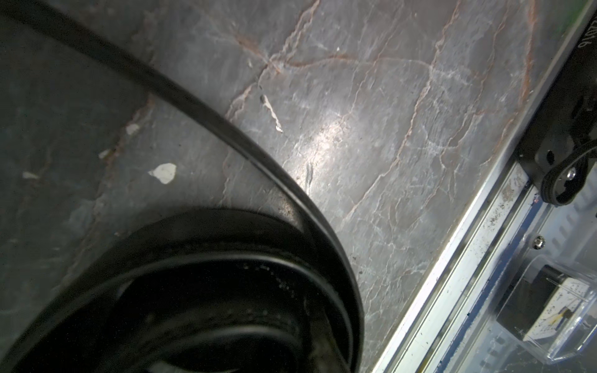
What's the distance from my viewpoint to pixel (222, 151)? 8.1 cm.
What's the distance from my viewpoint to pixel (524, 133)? 13.6 cm.
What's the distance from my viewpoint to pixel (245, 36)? 7.7 cm.
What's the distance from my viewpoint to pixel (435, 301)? 13.9 cm.
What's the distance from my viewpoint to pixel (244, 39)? 7.7 cm.
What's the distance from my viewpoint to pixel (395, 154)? 10.7 cm.
